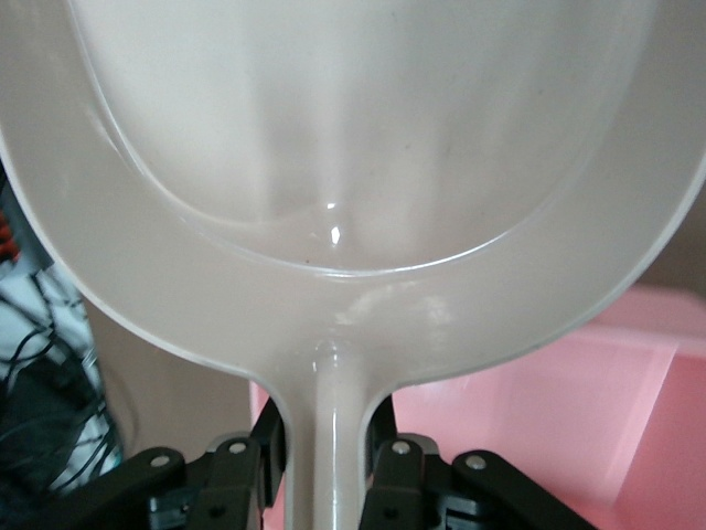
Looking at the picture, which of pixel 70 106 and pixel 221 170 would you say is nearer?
pixel 70 106

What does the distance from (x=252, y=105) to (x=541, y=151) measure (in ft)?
0.402

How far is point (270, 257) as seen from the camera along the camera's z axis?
19.4cm

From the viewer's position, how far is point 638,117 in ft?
0.502

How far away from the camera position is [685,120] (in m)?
0.137

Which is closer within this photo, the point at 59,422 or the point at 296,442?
the point at 296,442

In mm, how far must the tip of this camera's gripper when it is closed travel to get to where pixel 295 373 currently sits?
30

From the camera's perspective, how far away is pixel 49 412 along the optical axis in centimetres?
51.1

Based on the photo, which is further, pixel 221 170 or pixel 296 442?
pixel 221 170

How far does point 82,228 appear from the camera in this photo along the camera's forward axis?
0.485 ft

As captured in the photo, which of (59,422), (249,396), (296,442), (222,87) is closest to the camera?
(296,442)

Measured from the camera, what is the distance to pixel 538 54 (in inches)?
6.55

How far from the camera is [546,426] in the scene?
0.378m

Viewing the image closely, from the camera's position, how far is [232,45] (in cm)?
17.0

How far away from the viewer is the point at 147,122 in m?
0.174

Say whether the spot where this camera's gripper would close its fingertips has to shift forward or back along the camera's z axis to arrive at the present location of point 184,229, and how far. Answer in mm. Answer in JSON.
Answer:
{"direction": "forward", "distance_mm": 19}

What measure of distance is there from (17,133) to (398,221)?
14.1 centimetres

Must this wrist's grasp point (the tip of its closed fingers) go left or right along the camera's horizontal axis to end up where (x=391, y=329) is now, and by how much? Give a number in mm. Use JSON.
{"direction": "right", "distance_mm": 24}

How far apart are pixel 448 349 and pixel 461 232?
56 millimetres

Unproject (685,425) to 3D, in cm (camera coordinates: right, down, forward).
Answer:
(23.4, 11.1, 30.2)

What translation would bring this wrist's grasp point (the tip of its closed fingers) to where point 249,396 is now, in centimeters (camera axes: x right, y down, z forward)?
(-10.0, 6.9, 27.8)

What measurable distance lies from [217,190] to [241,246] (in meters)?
0.027

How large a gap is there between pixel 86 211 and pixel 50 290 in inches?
15.36

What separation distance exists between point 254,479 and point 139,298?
8.3 centimetres

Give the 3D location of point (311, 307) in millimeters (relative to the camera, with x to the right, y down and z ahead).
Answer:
(-19, 16, 181)

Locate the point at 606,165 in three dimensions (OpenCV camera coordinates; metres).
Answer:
(0.095, -0.040, 0.161)

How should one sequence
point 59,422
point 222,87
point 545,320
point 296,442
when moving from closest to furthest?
1. point 296,442
2. point 545,320
3. point 222,87
4. point 59,422
